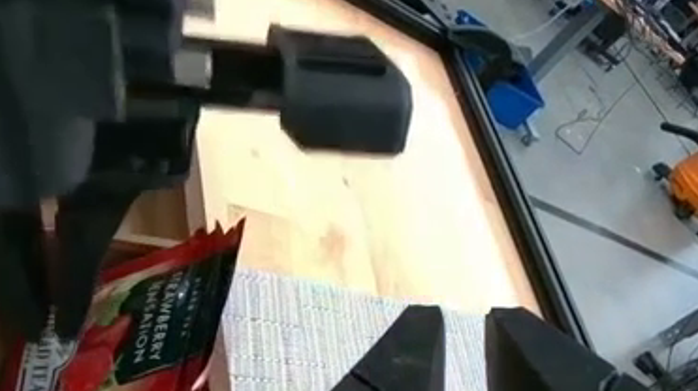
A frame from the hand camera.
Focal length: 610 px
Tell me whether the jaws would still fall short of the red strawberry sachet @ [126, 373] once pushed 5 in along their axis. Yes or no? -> No.
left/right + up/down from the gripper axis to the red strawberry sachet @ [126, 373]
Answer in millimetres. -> Left by 92 mm, then down by 50 mm.
